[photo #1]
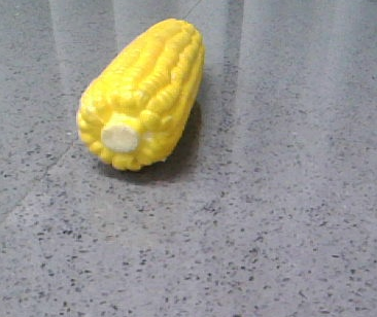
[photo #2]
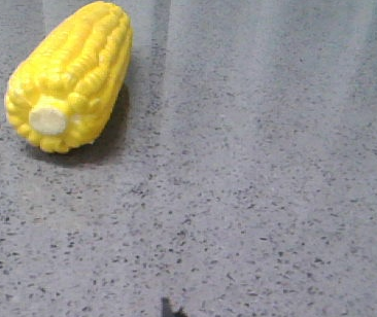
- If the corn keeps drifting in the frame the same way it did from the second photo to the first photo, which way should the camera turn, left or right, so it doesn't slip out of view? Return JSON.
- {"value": "right"}
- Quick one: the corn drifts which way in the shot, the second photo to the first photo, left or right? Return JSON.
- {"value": "right"}
